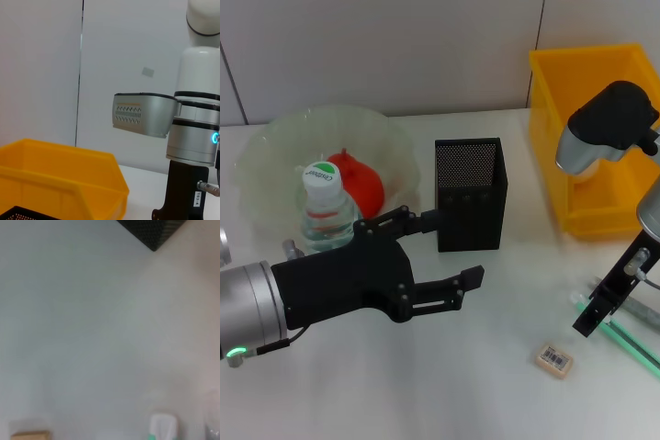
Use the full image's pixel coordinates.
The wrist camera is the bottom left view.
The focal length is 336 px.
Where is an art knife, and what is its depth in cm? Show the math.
Position in the image: (162, 428)
Edges: (148, 426), (178, 426)
Apparent size = 178 − 148 = 30 px
Actual size ≈ 1.7 cm
Distance from the camera = focal length × actual size / apparent size = 336 × 1.7 / 30 = 19.0 cm
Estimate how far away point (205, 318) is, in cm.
20.4
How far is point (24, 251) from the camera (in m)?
0.23
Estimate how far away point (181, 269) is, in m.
0.21
